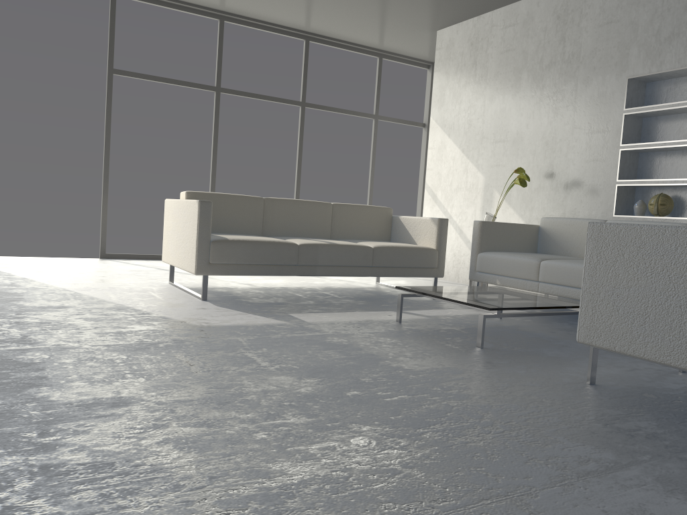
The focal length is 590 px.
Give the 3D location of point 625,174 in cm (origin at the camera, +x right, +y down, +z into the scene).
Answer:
(204, -60, 429)

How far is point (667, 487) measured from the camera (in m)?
1.32

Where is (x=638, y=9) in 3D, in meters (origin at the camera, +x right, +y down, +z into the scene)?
(2.06, -1.74, 4.16)

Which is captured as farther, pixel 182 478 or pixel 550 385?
pixel 550 385

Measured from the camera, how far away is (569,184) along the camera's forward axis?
15.2ft

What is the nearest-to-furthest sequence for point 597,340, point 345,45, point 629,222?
point 597,340, point 629,222, point 345,45

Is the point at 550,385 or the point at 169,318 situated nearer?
the point at 550,385

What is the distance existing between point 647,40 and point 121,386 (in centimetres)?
406

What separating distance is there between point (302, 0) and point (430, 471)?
16.5 ft

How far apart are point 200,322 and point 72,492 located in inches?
68.3

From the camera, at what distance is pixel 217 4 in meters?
5.71

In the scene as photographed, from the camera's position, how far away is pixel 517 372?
2.29m

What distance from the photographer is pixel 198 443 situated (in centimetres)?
139

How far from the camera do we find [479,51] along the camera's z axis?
552 cm

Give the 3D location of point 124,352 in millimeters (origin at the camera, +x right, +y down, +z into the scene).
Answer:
(-804, 348, 2183)

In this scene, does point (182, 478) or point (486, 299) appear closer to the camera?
point (182, 478)

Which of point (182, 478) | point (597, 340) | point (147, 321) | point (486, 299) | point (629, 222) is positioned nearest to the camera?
point (182, 478)

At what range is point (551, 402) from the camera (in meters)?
1.92

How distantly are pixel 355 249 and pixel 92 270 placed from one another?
2138mm

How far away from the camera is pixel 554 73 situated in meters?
4.77

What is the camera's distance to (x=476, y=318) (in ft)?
11.6

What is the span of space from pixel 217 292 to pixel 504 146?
2852 millimetres

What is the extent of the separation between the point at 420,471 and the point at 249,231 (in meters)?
3.11
